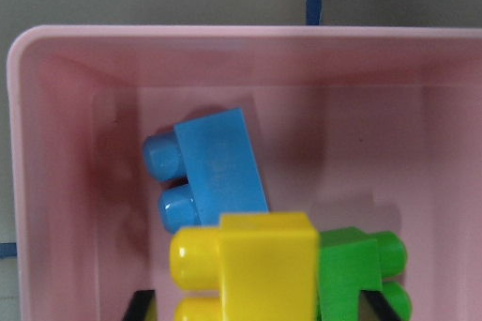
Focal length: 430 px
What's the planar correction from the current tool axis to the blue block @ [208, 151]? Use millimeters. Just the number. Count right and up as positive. (-24, 48)
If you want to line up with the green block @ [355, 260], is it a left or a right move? right
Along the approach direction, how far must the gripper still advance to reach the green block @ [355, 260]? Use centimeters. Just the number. 8.3
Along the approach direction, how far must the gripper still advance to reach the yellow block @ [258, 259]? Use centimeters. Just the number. 0.6
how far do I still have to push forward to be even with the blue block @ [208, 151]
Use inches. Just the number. 3.1
